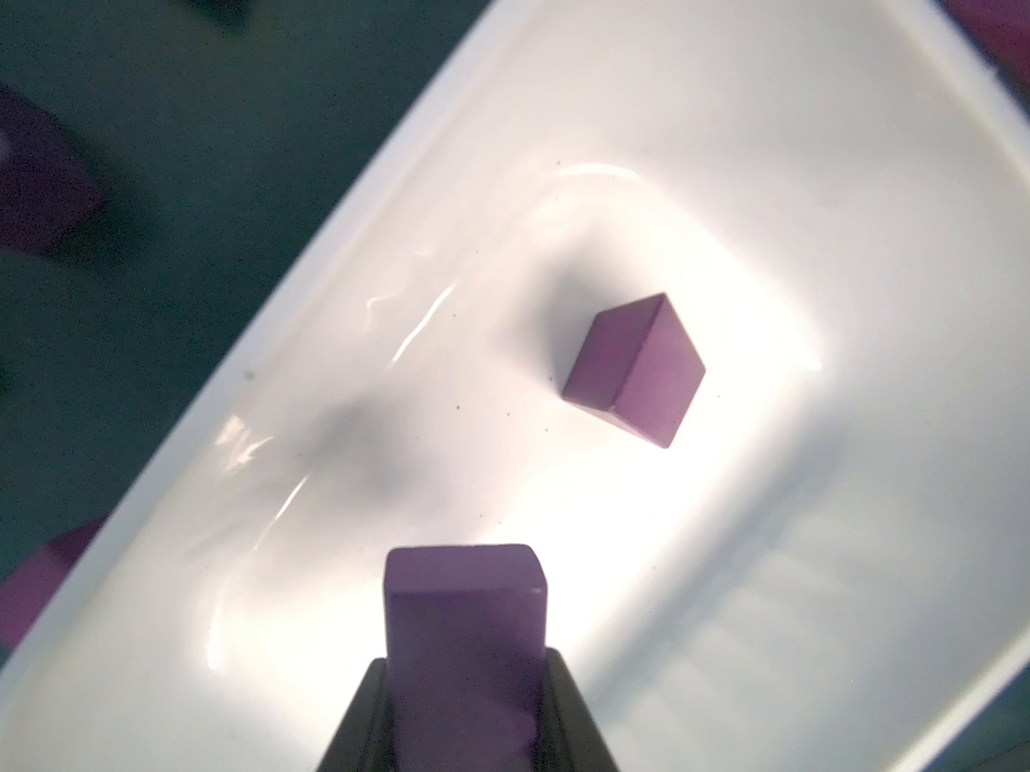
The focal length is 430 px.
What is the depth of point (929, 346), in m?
0.106
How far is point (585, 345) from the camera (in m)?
0.136
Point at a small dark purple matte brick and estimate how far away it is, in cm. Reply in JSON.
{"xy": [640, 368], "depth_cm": 11.8}
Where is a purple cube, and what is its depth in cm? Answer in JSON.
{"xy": [463, 596], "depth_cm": 7.4}
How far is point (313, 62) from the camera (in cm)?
12.6
